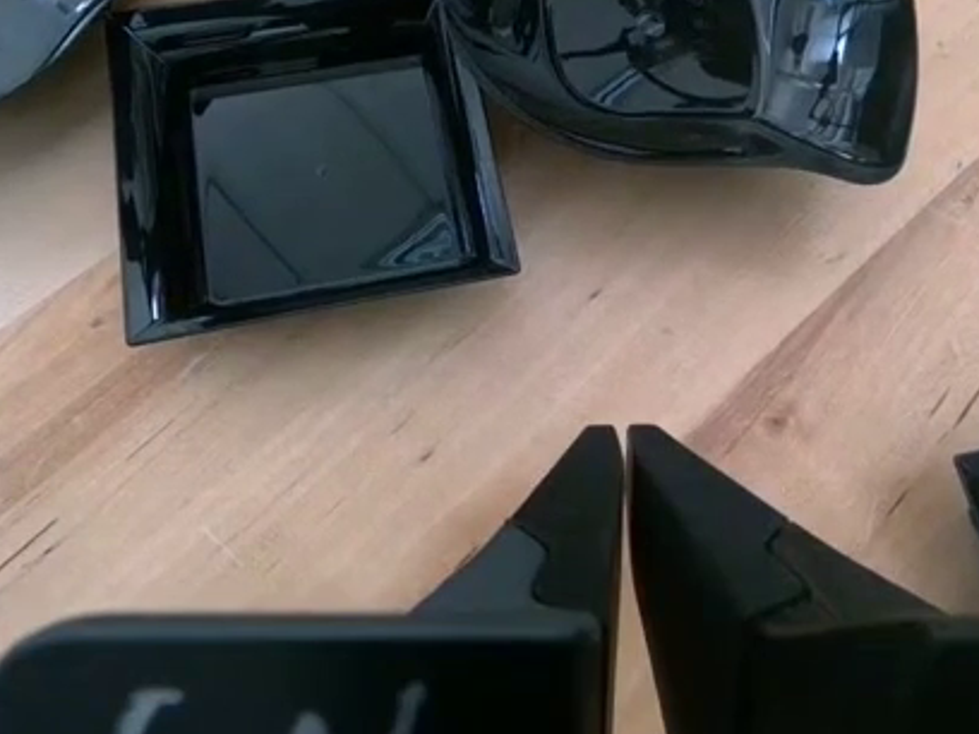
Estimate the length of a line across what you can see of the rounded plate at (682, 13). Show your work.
Actual size ≈ 8.1 cm
Edge pixels: (452, 38), (917, 38)
Apparent size = 917 − 452 = 465 px
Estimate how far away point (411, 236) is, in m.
0.142
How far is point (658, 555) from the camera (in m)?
0.087
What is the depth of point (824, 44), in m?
0.142
